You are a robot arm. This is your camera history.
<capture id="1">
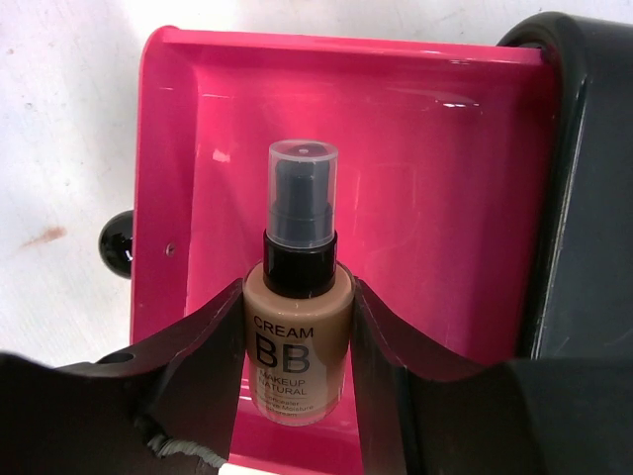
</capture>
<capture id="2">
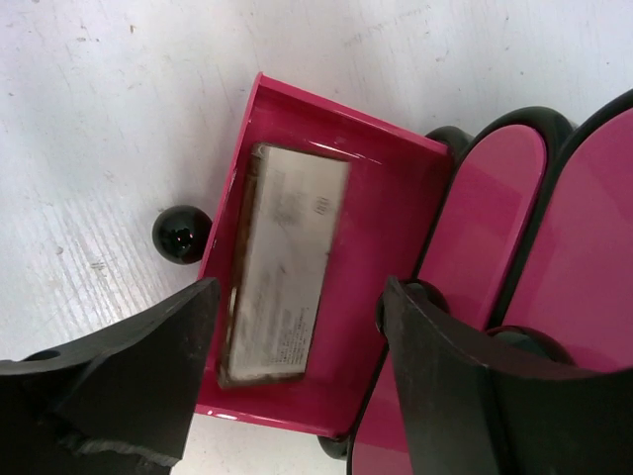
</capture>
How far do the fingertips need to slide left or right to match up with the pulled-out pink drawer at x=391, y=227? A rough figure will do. 5 cm to the right.
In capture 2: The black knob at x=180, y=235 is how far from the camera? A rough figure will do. 19 cm.
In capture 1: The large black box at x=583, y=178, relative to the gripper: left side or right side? Right.
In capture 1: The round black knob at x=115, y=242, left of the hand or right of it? Left.
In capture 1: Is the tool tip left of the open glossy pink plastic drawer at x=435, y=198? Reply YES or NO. YES.
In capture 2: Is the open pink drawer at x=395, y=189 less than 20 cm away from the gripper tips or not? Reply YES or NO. YES.
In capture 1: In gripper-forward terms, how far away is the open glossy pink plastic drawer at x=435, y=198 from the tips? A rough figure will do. 4 cm.
